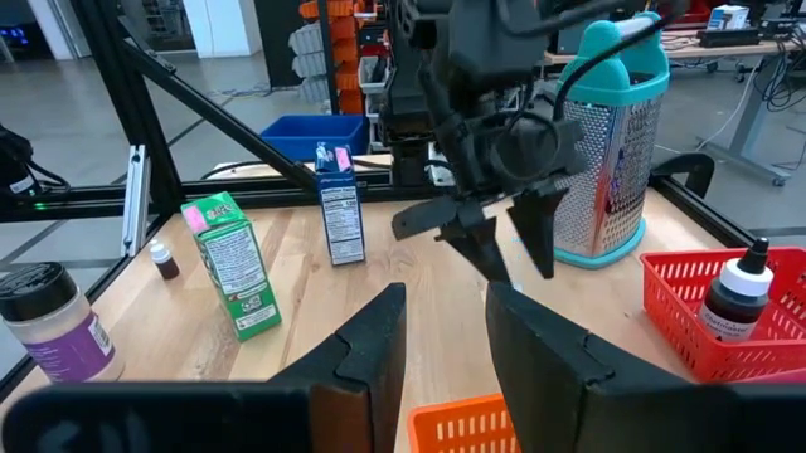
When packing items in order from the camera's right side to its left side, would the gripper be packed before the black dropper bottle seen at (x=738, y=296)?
no
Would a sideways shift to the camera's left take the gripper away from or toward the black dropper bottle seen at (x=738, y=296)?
away from
